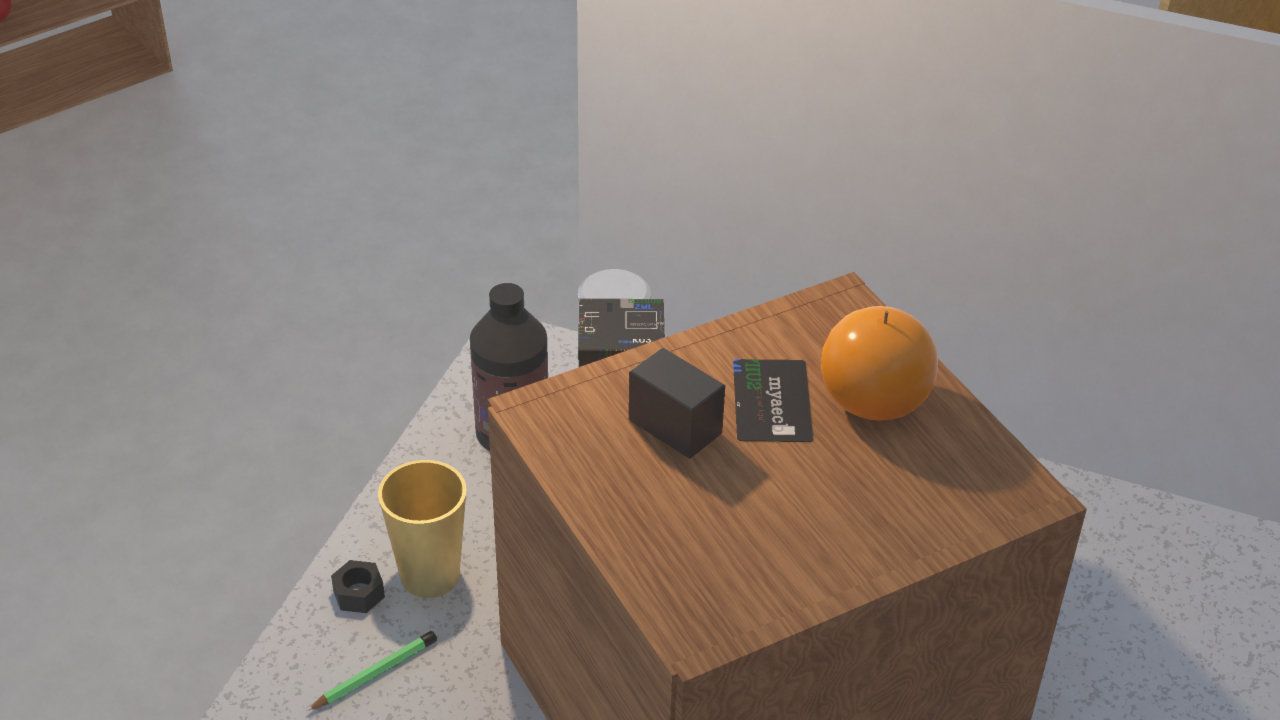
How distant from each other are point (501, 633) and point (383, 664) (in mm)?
98

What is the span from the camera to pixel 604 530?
121.2cm

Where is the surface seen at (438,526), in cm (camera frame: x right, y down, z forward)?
(-16.1, 13.3, 144.4)

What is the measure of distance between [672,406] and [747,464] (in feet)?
0.225

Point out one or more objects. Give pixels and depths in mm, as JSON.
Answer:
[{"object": "pencil", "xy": [375, 670], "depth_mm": 1444}, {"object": "card", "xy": [772, 400], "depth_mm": 1308}]

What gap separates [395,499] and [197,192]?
5.529 feet

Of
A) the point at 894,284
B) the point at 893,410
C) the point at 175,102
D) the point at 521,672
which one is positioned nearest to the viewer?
the point at 893,410

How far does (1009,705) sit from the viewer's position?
4.459 feet

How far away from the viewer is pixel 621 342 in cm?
146.8

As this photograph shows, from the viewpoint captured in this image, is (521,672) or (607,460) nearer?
(607,460)

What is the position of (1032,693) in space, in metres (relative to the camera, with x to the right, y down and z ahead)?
(0.297, 0.252, 1.366)

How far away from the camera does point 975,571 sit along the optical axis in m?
1.211

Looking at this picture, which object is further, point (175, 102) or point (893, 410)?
point (175, 102)

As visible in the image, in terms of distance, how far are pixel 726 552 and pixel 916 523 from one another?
0.133 meters

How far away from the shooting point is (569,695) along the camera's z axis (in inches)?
52.89

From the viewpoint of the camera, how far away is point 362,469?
2.560 meters

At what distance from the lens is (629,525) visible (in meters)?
1.216

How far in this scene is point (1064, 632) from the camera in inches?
58.89
